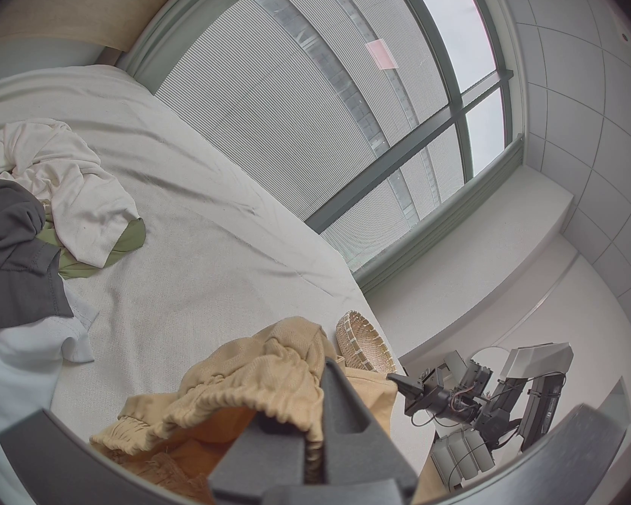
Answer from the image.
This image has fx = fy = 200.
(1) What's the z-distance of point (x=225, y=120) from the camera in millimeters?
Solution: Measured from the camera, point (x=225, y=120) is 895 millimeters away.
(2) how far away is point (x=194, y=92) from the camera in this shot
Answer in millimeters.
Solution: From the lens, point (x=194, y=92) is about 736 millimeters away.
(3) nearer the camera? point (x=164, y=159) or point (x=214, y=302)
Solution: In the depth comparison of point (x=164, y=159) and point (x=214, y=302), the closer one is point (x=214, y=302).
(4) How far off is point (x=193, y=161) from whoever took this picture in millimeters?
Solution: The camera sees point (x=193, y=161) at a depth of 557 millimeters.
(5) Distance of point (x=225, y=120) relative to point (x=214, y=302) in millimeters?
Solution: Point (x=225, y=120) lies at a distance from point (x=214, y=302) of about 1053 millimeters.
